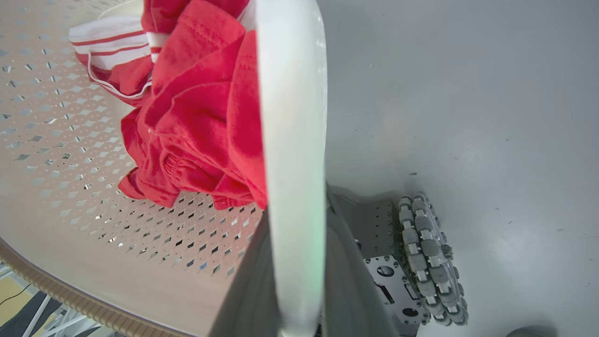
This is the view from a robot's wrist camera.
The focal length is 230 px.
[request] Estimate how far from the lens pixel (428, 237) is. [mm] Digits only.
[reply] 360
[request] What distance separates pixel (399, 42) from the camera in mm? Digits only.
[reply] 366
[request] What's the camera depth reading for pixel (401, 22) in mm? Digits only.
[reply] 349
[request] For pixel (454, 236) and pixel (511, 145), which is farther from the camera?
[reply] pixel (454, 236)
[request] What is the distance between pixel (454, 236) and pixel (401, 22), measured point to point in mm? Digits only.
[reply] 466
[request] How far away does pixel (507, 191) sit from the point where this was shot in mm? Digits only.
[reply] 432
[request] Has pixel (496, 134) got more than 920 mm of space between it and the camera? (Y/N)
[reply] N.
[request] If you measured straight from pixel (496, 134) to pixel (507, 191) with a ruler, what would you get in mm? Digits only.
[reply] 127
